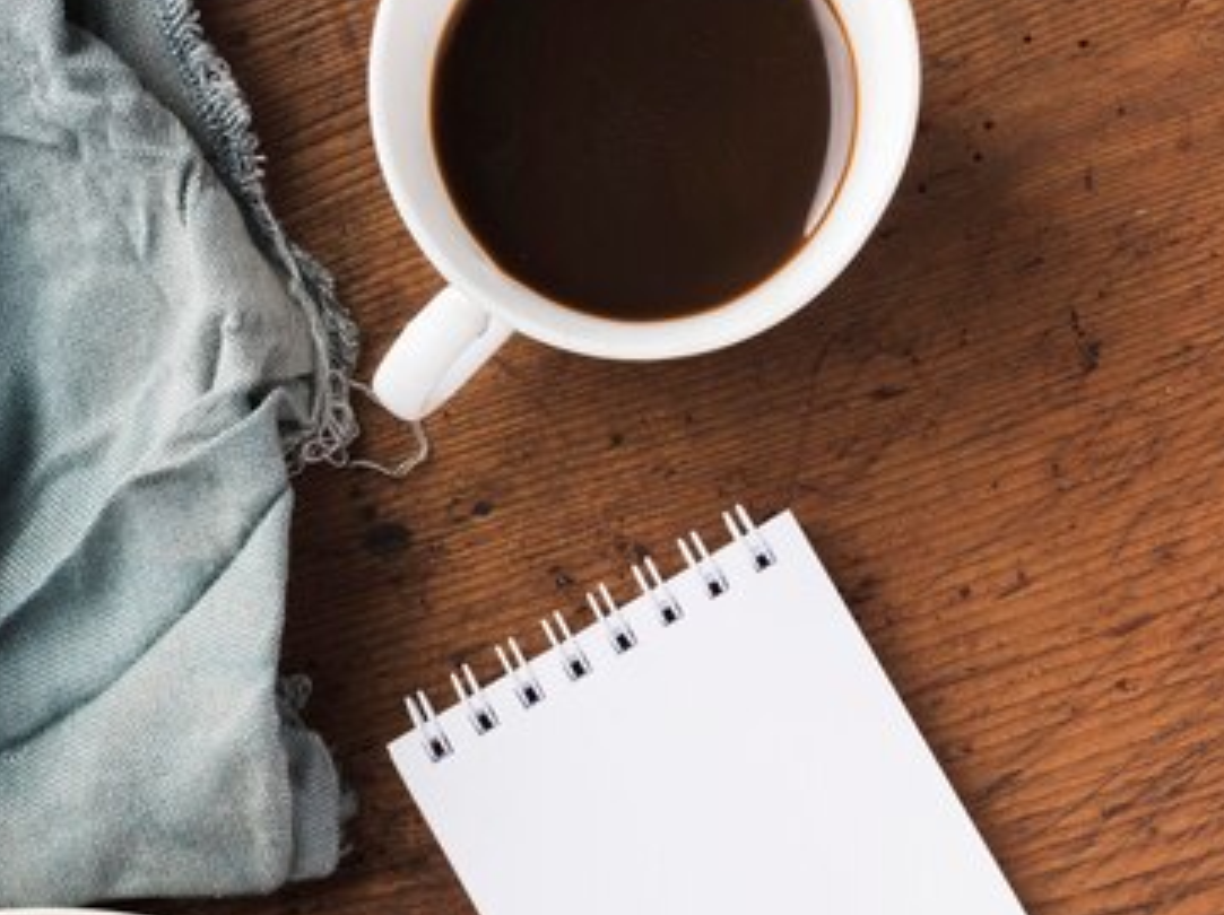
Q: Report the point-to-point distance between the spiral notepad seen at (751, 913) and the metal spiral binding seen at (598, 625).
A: 5.5 cm
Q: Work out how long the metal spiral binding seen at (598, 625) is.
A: 6.7 cm
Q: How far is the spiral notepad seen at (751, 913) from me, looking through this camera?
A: 57.3 cm
